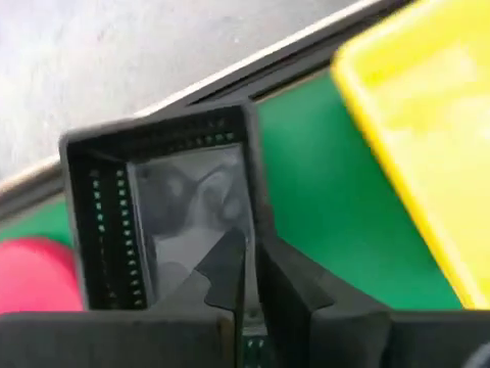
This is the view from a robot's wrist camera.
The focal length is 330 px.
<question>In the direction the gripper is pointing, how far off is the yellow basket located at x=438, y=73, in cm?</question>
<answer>9.8 centimeters or so.</answer>
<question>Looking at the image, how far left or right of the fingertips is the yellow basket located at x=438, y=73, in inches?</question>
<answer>4.4 inches to the right, more or less.</answer>
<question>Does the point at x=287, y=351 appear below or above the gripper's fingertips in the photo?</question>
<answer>The point at x=287, y=351 appears below the gripper's fingertips in the photo.</answer>
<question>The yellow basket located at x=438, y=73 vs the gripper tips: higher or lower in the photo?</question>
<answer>The yellow basket located at x=438, y=73 is higher in the photo.</answer>
